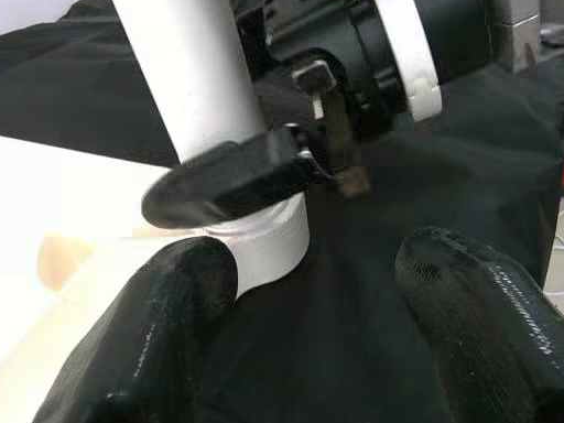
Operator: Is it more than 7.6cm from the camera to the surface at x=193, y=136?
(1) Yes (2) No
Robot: (1) Yes
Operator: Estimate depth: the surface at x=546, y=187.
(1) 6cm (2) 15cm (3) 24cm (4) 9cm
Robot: (3) 24cm
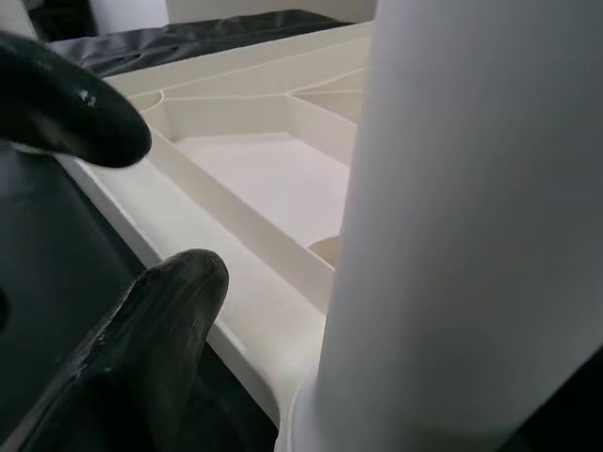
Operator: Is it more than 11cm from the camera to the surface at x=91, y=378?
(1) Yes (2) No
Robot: (2) No
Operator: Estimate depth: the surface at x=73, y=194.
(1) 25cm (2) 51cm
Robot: (1) 25cm
